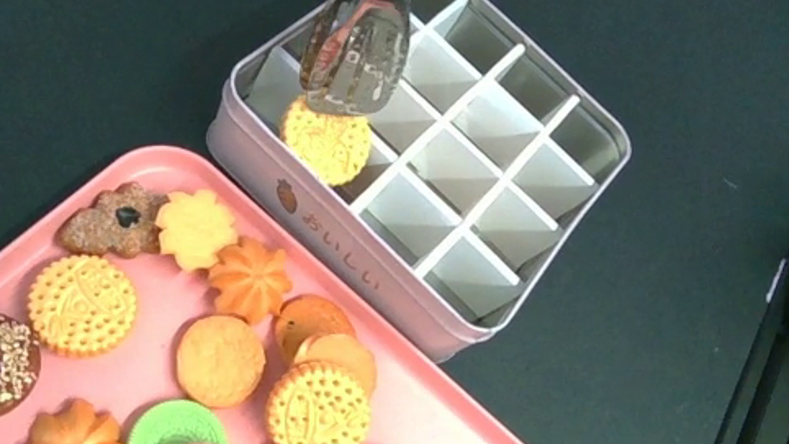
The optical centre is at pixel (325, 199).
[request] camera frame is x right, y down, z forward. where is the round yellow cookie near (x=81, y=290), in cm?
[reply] -10.9, 4.1, 31.8
